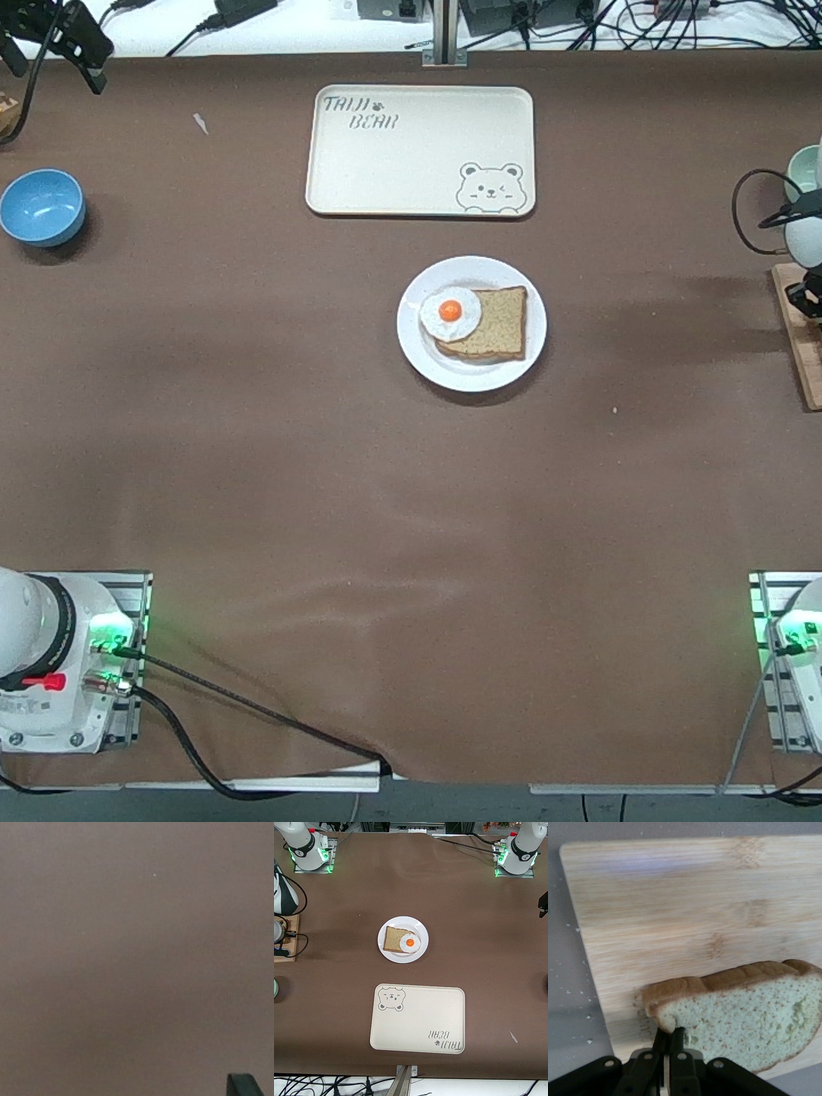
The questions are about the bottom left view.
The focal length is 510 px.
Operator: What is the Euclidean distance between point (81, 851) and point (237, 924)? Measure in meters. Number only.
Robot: 0.191
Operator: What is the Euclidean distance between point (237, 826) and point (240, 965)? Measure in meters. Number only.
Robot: 0.155
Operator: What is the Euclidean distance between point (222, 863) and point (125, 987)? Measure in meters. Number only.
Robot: 0.175
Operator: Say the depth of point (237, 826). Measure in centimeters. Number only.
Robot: 54.7
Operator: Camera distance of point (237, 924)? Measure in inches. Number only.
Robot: 22.5
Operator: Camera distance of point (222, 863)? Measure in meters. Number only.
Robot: 0.555
